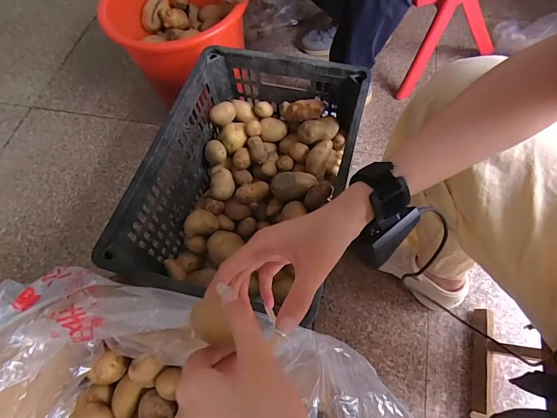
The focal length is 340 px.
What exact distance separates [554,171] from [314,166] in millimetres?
428

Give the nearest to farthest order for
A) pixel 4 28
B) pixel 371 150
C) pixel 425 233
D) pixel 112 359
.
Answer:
pixel 112 359, pixel 425 233, pixel 371 150, pixel 4 28

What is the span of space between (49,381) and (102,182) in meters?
0.585

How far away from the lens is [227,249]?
0.683 m

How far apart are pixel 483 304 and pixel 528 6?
1.090 meters

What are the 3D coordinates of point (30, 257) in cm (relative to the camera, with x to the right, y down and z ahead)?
(-59.5, 11.7, 81.4)

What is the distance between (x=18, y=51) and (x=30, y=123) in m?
0.346

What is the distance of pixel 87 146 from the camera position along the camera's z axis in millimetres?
959

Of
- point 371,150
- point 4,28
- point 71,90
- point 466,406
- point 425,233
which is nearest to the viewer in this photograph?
point 425,233

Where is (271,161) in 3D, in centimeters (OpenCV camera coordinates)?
(-1.6, -10.2, 73.7)

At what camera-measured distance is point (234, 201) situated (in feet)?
2.424

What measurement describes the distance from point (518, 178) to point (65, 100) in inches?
46.33

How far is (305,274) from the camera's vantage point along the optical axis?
259mm

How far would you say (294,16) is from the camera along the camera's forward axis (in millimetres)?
1084

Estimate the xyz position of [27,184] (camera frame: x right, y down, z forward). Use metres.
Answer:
(-0.675, -0.067, 0.917)

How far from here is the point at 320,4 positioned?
104.2 cm

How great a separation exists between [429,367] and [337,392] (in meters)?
0.414

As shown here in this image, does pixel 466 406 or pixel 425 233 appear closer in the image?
pixel 425 233

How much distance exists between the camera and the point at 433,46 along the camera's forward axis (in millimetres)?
875

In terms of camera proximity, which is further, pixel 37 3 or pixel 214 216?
pixel 37 3

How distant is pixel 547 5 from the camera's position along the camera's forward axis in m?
1.177

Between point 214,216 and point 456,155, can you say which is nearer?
point 456,155

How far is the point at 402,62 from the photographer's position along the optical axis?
1038 mm
